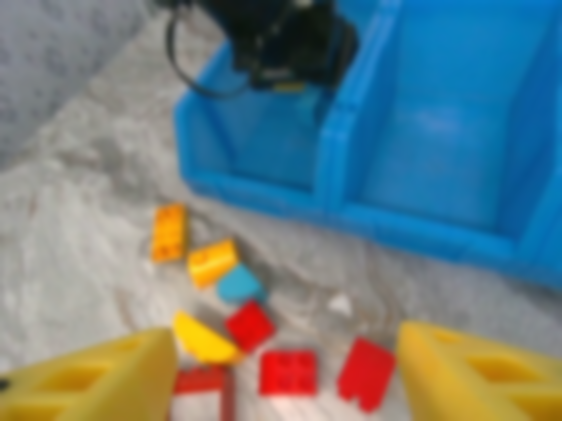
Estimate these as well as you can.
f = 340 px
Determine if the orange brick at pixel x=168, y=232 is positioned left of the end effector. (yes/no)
yes

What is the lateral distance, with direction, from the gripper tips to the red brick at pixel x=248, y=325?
left 28 millimetres

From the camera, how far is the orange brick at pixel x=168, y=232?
352 millimetres

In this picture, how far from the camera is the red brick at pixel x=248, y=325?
287 millimetres

